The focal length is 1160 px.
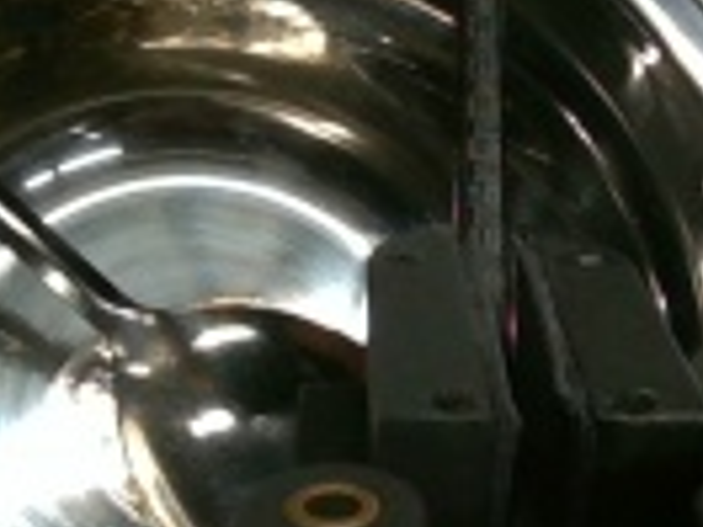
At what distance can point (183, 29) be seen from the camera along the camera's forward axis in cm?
15.4

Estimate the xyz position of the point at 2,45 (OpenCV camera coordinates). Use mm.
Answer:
(-44, -28, 148)

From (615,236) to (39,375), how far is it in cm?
7.7

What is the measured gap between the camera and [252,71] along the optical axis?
0.159 m

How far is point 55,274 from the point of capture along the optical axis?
0.136 meters

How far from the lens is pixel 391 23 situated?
152 millimetres

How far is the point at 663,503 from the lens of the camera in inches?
2.98

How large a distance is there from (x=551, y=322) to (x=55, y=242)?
6.8 centimetres

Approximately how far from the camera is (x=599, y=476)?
0.075 metres

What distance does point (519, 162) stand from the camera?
0.149 m

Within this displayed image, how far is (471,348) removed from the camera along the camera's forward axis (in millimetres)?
85

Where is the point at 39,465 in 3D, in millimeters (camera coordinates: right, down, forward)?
(-40, 26, 150)

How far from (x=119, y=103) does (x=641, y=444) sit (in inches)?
4.09

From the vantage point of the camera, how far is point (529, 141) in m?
0.148

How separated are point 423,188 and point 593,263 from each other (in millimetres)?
66

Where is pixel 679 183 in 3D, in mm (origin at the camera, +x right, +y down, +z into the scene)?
(38, -9, 134)
